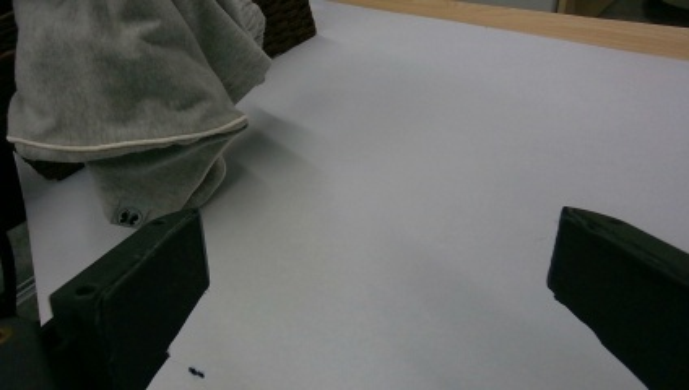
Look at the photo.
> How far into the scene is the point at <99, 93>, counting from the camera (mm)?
235
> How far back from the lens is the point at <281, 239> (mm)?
259
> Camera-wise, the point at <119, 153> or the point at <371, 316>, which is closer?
point at <371, 316>
